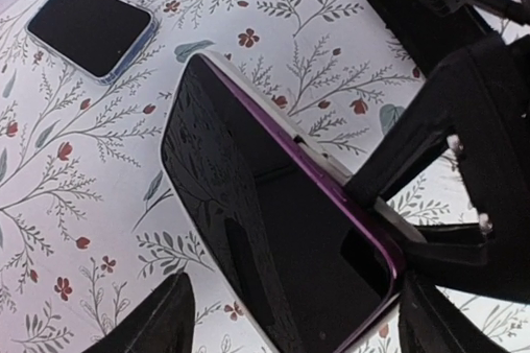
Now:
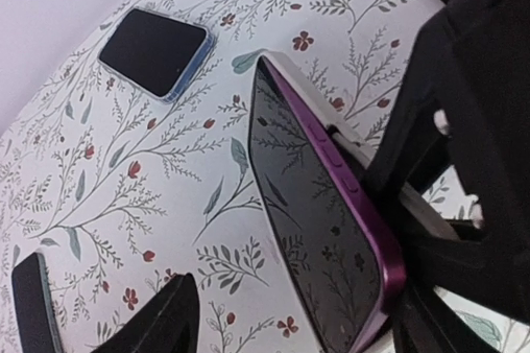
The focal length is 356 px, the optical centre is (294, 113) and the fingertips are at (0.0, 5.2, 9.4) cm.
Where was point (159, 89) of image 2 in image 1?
[97, 69]
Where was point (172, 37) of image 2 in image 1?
[112, 16]
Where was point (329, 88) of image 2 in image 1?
[272, 85]
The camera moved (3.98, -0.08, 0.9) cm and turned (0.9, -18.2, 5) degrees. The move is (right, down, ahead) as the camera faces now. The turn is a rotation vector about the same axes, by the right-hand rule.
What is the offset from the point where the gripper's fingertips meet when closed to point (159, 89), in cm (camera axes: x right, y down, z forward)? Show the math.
In image 1: (97, 69)
Lens distortion: too large to triangulate
Depth ≈ 28.0 cm
Right of the camera ≈ -11.2 cm
Down from the camera ≈ -2.0 cm
Offset = (right, down, depth) - fingertips = (-11.2, -2.0, 28.0) - (0.0, 5.2, 9.4) = (-11.2, -7.2, 18.6) cm
Would the fingertips close on that exact spot? no
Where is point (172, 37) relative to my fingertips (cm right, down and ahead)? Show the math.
In image 1: (112, 16)
Lens distortion: too large to triangulate
Depth ≈ 30.3 cm
Right of the camera ≈ -10.9 cm
Down from the camera ≈ -6.9 cm
Offset = (right, down, depth) - fingertips = (-10.9, -6.9, 30.3) - (0.0, 5.2, 9.4) = (-10.9, -12.1, 20.9) cm
Would the fingertips close on that exact spot? no
